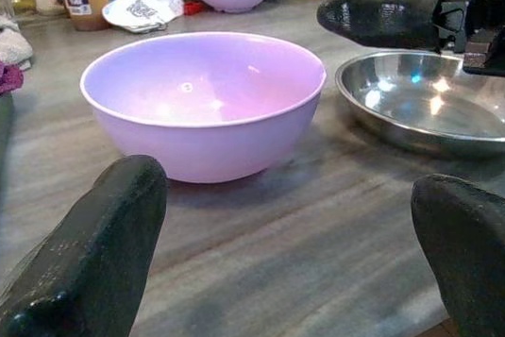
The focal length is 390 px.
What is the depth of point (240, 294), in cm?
16.9
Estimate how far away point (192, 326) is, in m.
0.16
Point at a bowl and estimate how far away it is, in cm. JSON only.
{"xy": [214, 104], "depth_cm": 28.7}
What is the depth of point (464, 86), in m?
0.31
